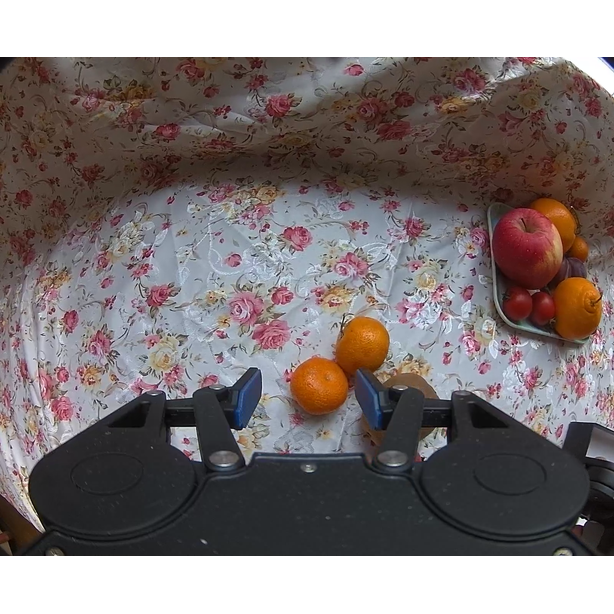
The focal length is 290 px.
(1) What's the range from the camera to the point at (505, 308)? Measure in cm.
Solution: 22.7 cm
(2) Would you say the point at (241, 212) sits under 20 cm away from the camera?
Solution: no
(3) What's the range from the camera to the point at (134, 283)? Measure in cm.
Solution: 22.7 cm
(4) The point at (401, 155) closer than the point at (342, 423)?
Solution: no
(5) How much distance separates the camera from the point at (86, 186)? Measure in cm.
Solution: 24.2 cm
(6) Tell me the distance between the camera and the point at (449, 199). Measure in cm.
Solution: 27.0 cm
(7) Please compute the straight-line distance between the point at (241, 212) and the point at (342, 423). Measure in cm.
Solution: 20.4 cm
